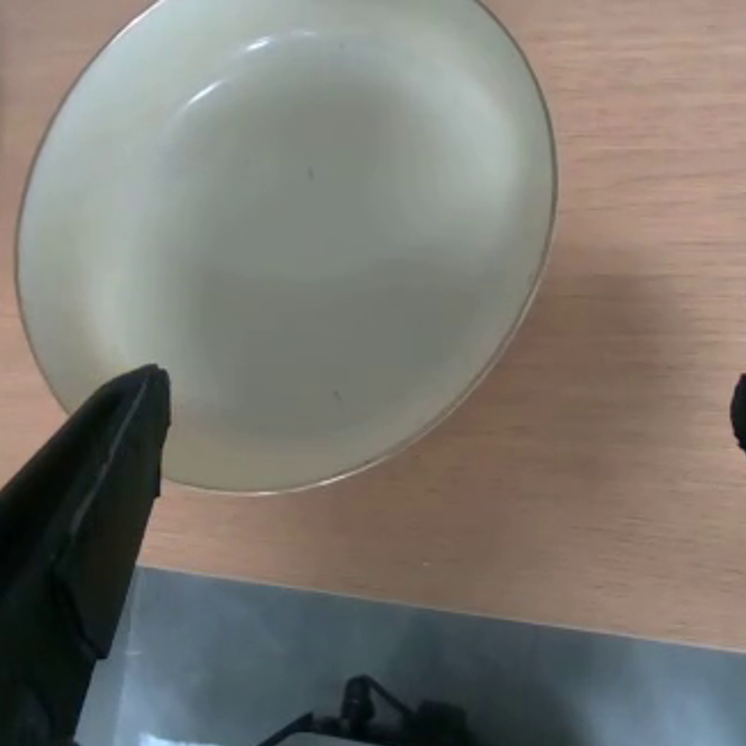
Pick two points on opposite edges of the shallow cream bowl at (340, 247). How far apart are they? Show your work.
Physical size: about 13.5 cm
Edges: (17, 247), (548, 247)
Apparent size = 548 - 17 = 531 px
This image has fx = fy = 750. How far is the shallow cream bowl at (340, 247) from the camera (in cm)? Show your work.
Depth = focal length * physical size / apparent size = 750 * 13.5 / 531 = 19.1 cm
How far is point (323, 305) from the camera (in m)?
0.200
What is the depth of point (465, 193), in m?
0.194
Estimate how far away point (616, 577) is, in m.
0.163
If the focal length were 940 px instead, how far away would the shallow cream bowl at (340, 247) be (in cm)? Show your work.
Depth = focal length * physical size / apparent size = 940 * 13.5 / 531 = 23.9 cm
